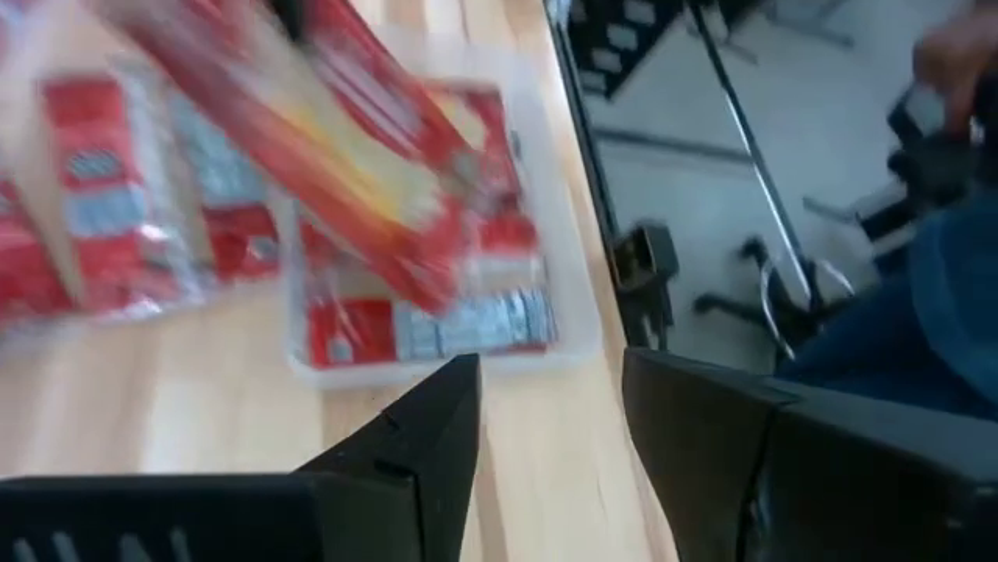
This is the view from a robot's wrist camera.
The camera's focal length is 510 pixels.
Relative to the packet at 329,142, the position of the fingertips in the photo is lower.
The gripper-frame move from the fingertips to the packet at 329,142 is 3 inches to the left, 2 inches up and 5 inches forward.
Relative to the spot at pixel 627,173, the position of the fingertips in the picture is lower.
